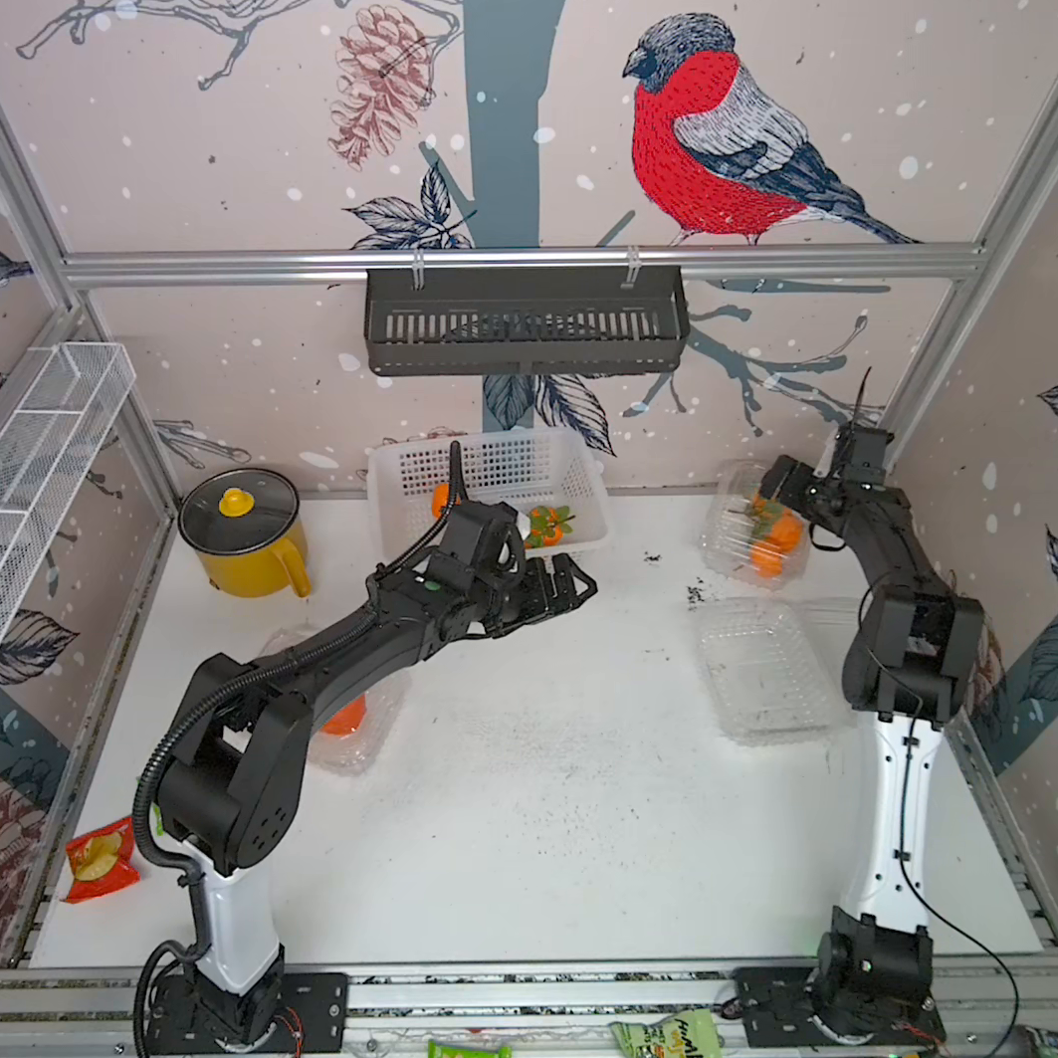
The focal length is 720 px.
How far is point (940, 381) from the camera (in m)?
1.065
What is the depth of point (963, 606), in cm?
68.1
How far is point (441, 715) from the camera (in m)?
0.969
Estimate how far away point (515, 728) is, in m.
0.958
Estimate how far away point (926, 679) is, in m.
0.695
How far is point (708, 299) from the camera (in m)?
1.014
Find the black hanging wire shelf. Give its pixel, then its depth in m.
(419, 320), 0.957 m
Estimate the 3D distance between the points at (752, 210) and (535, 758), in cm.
75.4
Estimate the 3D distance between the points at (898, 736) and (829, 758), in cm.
25.8
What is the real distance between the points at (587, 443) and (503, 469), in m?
0.146
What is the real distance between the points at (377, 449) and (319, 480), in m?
0.143
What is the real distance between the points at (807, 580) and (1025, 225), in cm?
51.2
